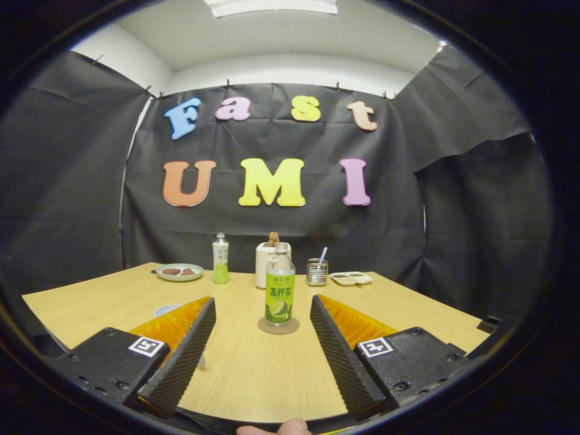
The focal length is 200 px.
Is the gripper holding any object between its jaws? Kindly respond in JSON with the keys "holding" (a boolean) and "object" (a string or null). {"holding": false, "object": null}
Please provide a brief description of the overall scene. A light wooden table holding several tableware items and drink containers stands in front of a black fabric backdrop decorated with large colourful letters. The view is through a wide-angle lens, and the two jaws of a gripper extend into the foreground.
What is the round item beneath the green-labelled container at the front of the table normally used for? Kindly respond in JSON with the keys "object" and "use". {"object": "coaster", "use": "protecting a table surface from drinks placed on it"}
How much distance lies between the round coaster at pixel column 282, row 330 and the bottle at pixel column 280, row 290, point to point? No need to be exact. Write numbers in words. One hundred ten millimetres
